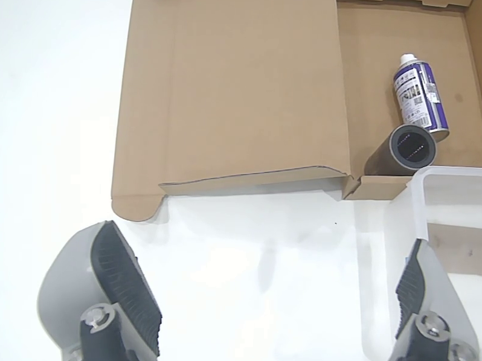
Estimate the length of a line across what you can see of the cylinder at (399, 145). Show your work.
Actual size ≈ 5.0 cm
Endpoints: (399, 127), (399, 176)
Size in pixels = 176 - 127 = 49 px
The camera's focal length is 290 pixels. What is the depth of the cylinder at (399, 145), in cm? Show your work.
Distance from the camera = focal length · actual size / size in pixels = 290 · 5.0 / 49 = 29.6 cm
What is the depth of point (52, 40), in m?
0.38
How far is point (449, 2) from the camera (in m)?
0.39
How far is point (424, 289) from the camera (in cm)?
9.7
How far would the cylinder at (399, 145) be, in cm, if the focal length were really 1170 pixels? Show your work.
Distance from the camera = focal length · actual size / size in pixels = 1170 · 5.0 / 49 = 119.4 cm
